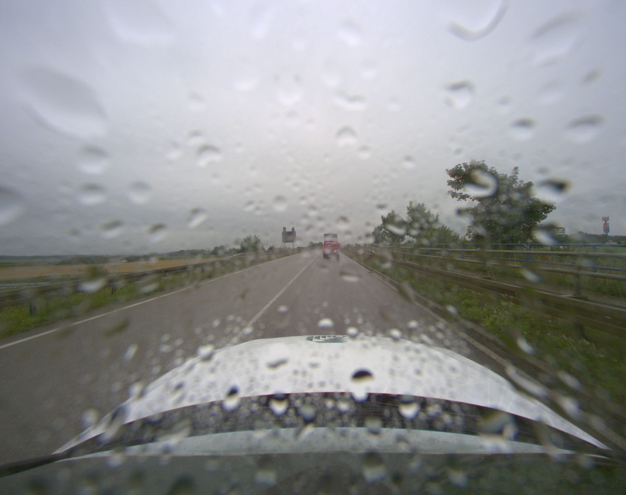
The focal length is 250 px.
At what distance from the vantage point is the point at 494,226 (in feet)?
46.2

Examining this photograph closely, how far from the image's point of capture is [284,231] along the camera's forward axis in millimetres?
53743

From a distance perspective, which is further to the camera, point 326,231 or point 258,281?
point 326,231

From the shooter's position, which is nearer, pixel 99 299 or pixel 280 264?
pixel 99 299

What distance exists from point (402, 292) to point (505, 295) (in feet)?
12.9

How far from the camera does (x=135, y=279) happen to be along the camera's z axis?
8.05 m

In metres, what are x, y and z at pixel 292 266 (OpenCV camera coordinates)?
(-1.35, 1.28, 16.72)

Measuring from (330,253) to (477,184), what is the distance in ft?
52.4

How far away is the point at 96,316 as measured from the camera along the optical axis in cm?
560

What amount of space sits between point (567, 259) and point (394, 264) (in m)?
7.67

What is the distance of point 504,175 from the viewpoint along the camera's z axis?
43.0 feet

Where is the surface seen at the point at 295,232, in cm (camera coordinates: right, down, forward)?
(-361, -322, 5365)

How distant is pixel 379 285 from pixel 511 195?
1037cm

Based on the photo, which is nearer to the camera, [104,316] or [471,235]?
[104,316]

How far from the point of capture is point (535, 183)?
40.9 ft

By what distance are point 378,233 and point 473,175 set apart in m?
44.9

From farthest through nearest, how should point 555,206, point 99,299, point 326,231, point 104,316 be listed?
point 326,231 > point 555,206 > point 99,299 > point 104,316

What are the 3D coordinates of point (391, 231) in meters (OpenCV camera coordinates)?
(12.25, -2.38, 37.96)

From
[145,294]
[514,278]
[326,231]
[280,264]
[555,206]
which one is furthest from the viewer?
[326,231]

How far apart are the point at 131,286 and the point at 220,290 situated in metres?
3.24

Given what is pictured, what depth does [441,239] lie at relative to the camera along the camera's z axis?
20.3 metres

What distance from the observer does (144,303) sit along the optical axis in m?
6.74

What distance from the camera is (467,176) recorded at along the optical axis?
1405cm
